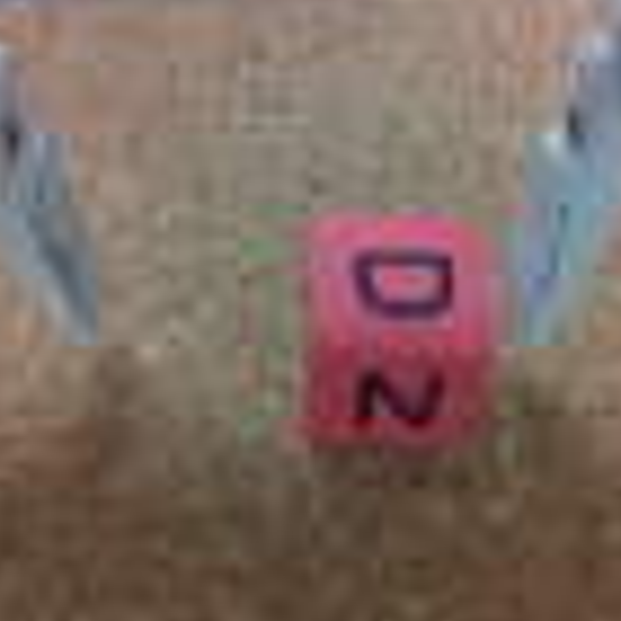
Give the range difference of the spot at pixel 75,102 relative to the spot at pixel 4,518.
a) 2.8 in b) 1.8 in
a
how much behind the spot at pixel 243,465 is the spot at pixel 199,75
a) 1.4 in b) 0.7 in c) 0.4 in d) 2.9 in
d
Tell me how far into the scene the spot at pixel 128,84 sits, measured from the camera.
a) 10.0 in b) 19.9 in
a
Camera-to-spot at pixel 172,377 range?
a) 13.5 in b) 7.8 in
b
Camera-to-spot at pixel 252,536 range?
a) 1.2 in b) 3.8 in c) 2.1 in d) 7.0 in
d
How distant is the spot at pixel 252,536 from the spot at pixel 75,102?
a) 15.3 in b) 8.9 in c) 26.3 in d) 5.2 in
d
